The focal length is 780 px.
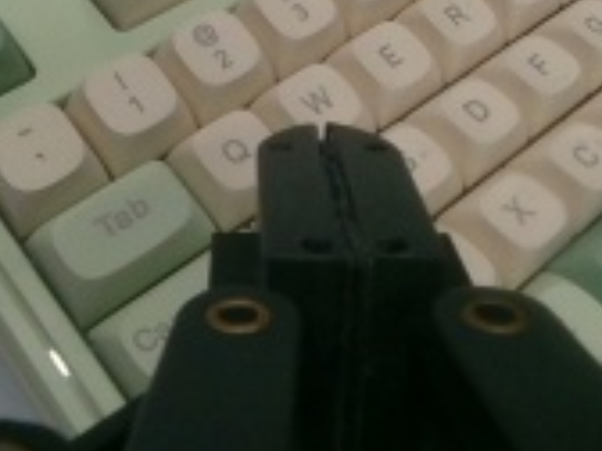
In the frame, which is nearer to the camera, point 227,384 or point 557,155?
point 227,384

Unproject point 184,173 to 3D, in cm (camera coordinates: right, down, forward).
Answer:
(-2.0, -0.9, 13.4)

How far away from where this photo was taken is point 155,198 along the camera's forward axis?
0.128 meters

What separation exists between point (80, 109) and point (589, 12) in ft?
0.349

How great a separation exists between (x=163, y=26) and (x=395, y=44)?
0.046m

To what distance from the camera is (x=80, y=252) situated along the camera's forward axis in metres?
0.121

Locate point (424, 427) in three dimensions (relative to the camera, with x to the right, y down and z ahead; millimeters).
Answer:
(11, 19, 75)

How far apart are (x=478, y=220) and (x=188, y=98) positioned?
0.055 m

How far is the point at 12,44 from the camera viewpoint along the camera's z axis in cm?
13.5

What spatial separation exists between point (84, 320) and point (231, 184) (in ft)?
0.107

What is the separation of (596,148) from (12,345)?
109 mm

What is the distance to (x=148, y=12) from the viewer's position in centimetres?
14.9

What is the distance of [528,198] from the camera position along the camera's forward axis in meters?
0.140

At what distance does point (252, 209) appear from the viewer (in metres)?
0.136

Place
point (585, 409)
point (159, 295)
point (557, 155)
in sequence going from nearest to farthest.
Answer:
point (585, 409) < point (159, 295) < point (557, 155)

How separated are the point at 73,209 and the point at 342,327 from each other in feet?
0.209

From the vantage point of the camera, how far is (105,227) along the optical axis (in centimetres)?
12.4

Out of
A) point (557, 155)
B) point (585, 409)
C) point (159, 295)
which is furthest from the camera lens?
point (557, 155)

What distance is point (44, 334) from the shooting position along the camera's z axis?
122 mm

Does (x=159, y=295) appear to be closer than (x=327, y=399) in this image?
No

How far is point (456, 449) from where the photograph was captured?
0.223 ft

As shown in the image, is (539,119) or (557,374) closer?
(557,374)

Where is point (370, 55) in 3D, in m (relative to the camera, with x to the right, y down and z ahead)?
(0.013, -0.033, 0.149)
